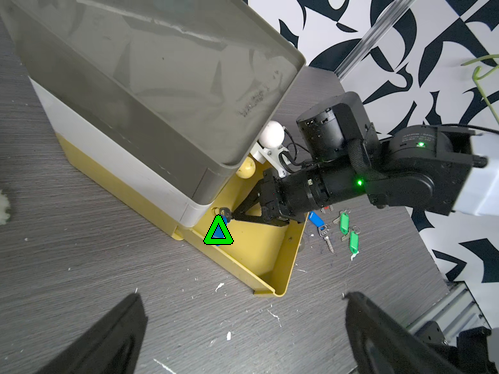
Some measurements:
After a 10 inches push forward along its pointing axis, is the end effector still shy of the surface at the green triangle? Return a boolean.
false
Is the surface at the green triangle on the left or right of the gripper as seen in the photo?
left
